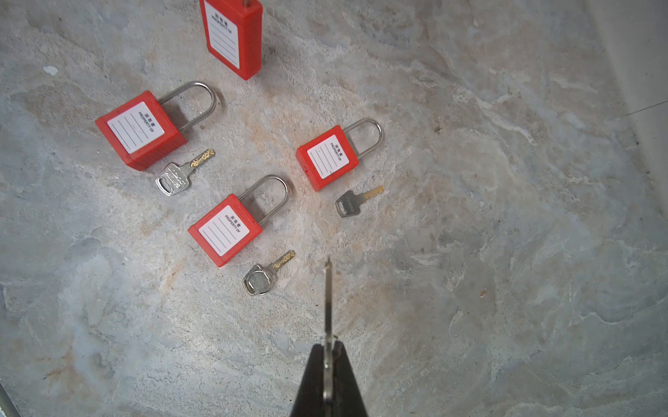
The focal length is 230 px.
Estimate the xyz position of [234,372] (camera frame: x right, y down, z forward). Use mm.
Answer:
(-78, 123, 211)

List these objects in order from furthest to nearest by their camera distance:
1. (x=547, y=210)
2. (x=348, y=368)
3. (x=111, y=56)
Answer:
(x=547, y=210)
(x=111, y=56)
(x=348, y=368)

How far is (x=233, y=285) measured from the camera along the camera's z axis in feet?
0.695

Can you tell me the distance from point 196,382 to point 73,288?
0.401 feet

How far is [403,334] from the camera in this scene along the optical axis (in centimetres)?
24.4

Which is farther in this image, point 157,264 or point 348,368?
point 157,264

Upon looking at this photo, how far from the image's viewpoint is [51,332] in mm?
185

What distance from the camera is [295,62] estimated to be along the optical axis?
0.227 meters

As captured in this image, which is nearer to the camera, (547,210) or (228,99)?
(228,99)

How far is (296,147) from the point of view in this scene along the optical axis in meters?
0.226

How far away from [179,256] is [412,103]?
27.0 centimetres

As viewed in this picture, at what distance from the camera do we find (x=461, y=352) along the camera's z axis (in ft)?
0.844

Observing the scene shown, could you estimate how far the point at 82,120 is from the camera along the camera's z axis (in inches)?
7.54

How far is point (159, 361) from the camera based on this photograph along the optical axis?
19.9 centimetres

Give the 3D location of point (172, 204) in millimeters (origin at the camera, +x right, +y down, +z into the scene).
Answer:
(-129, -17, 203)

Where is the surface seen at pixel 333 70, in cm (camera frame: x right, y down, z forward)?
(1.1, -14.5, 23.5)

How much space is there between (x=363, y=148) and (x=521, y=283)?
0.238 metres

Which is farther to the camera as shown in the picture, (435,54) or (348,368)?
(435,54)

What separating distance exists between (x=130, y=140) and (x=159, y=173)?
0.030 m

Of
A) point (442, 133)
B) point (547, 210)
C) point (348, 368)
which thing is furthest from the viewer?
point (547, 210)

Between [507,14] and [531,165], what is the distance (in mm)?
169

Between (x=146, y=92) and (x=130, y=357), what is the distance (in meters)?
0.201

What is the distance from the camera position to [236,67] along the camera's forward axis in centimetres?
18.2
